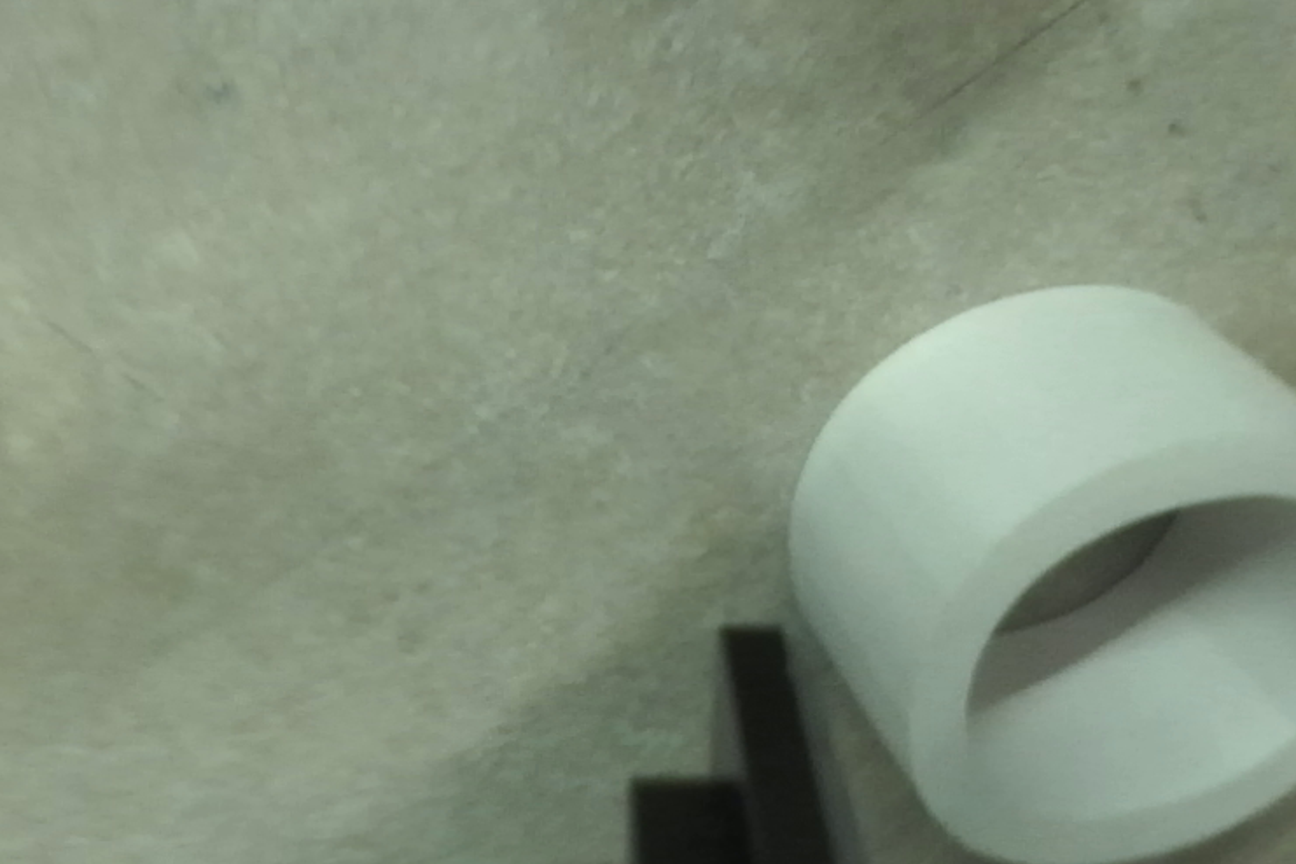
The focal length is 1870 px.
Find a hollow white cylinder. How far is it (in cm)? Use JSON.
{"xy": [948, 506], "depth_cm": 21.2}
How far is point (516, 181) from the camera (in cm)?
20.9
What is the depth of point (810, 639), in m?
0.254
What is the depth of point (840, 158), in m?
0.218
